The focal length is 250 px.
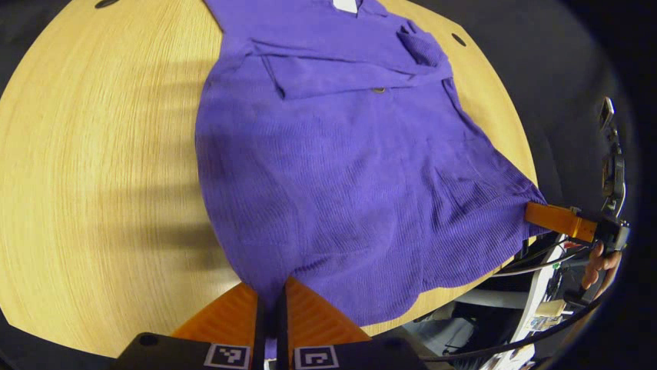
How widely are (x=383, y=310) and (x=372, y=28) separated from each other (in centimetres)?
49.6

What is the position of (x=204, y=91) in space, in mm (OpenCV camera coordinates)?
(-130, -118, 225)

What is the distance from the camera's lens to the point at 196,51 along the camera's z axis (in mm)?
238

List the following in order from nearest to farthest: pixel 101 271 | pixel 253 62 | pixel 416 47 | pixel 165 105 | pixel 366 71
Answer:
pixel 101 271 → pixel 165 105 → pixel 253 62 → pixel 366 71 → pixel 416 47

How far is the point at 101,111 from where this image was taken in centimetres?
17.8

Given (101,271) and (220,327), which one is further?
(101,271)

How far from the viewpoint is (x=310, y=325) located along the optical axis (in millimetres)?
94

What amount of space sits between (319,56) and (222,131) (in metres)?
0.18

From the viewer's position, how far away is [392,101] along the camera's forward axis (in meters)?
0.32

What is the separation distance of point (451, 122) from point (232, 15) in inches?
15.52

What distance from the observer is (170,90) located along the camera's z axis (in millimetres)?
217

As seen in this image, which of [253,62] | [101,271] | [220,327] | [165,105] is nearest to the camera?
[220,327]

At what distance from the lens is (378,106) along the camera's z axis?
12.25 inches

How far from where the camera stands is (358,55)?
0.32 metres

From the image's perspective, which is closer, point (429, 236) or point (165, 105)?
point (165, 105)

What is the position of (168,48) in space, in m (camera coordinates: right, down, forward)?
(-0.196, -0.209, 0.225)

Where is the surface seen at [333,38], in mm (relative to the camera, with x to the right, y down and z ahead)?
(23, -252, 317)

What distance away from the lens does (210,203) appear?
0.618 feet

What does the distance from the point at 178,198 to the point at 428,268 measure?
0.996ft

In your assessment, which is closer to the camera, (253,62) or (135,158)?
(135,158)

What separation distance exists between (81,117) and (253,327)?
0.31 metres

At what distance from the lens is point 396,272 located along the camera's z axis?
0.849ft

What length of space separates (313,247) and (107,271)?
0.21 meters
